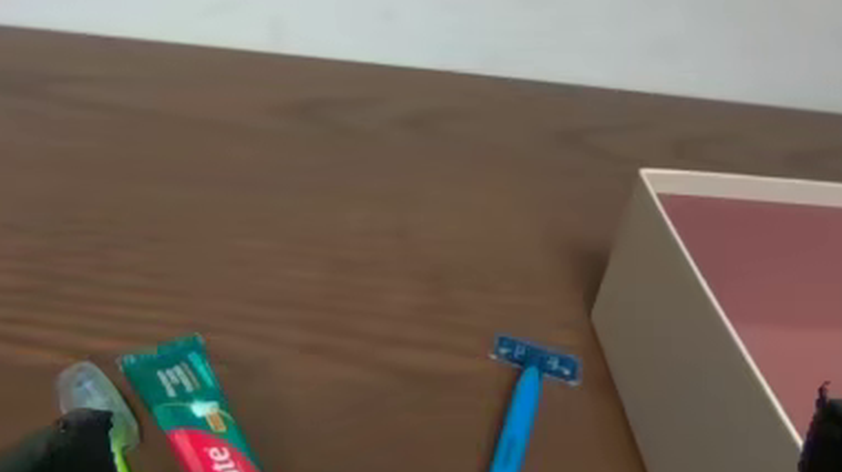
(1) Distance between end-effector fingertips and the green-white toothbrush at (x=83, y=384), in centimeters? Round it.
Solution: 22 centimeters
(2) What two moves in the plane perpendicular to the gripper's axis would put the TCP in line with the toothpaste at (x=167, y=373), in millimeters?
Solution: 112 millimeters to the left; 121 millimeters down
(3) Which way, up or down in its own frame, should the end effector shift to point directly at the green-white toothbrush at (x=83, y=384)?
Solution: down
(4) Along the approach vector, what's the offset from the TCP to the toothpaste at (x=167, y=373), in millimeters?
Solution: 154 millimeters
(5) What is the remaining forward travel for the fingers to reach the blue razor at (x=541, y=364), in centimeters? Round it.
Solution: 19 centimeters
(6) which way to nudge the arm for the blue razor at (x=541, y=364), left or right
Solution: right
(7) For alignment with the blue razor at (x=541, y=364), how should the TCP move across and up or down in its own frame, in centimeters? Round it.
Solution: 4 centimeters to the right; 15 centimeters down
